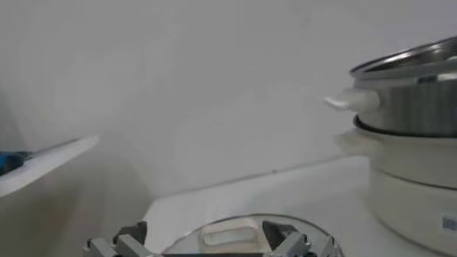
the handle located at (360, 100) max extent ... 0.066 m
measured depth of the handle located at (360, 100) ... 0.341 m
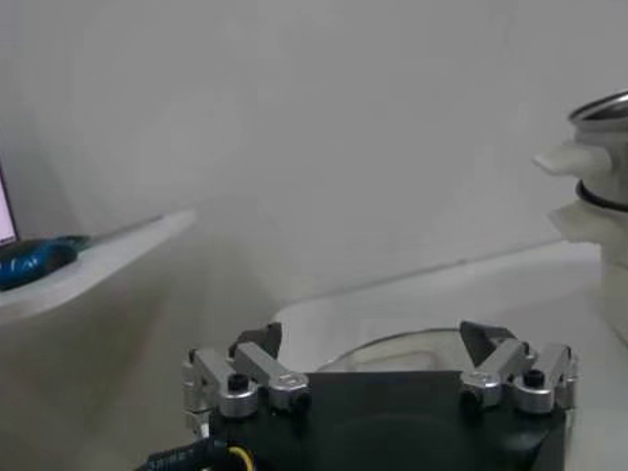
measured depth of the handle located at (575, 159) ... 0.363 m
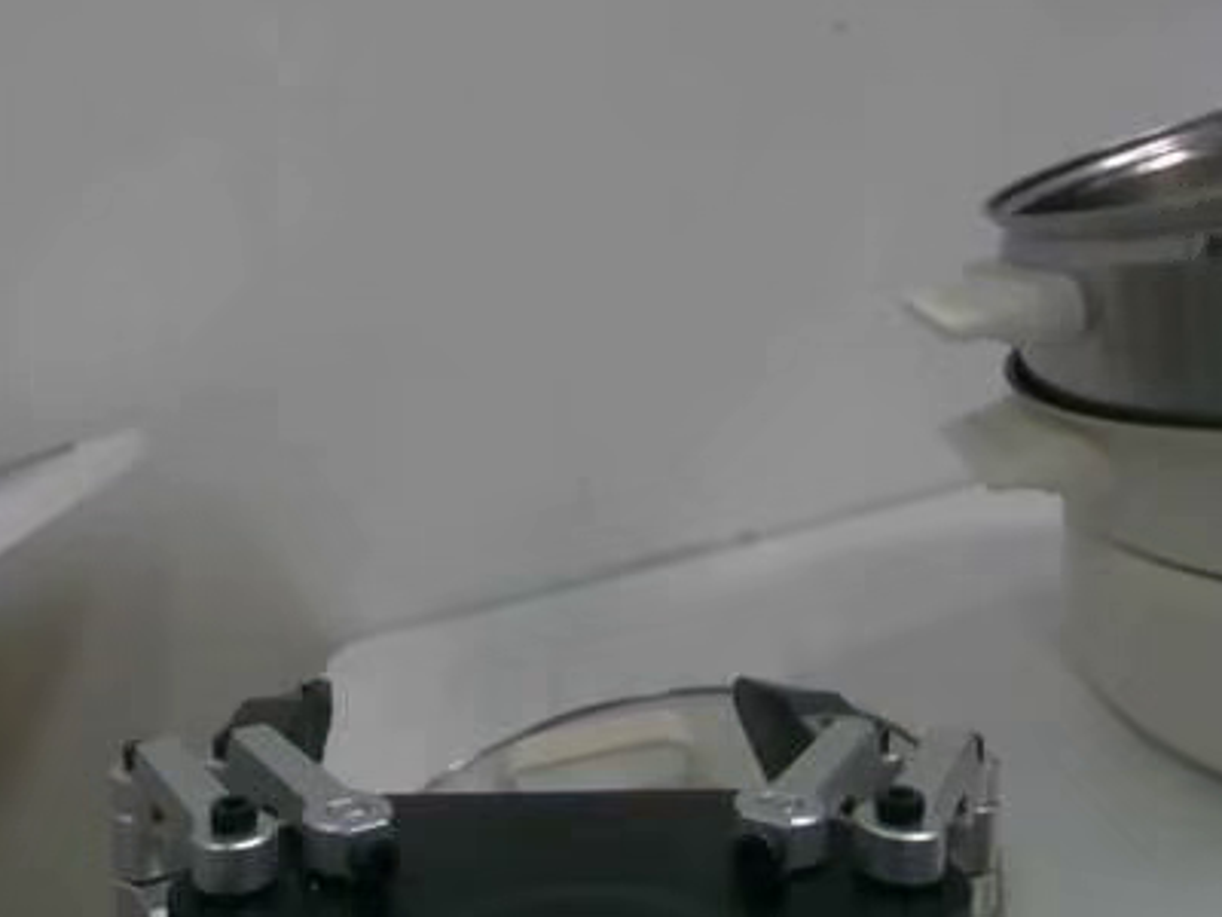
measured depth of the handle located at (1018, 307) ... 0.359 m
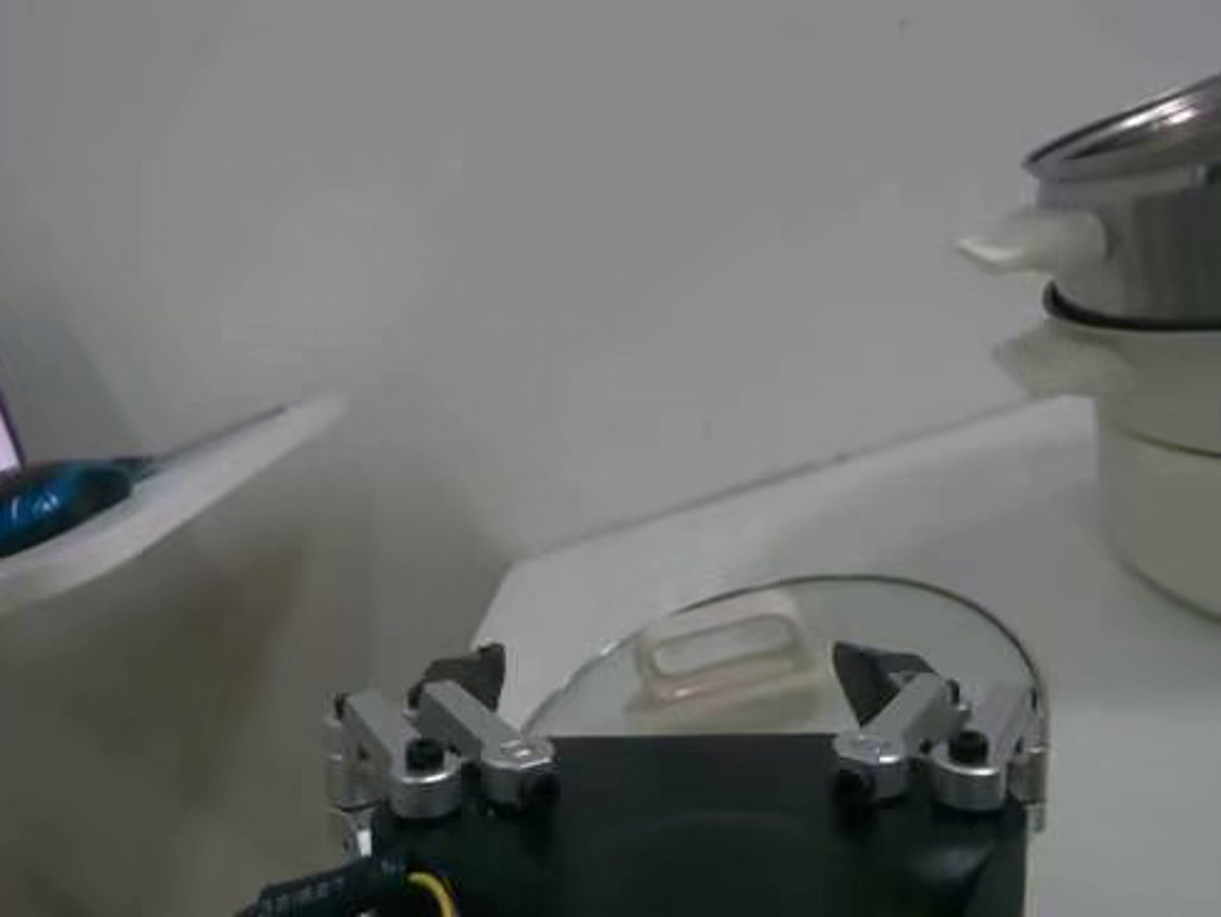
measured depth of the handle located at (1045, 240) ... 0.353 m
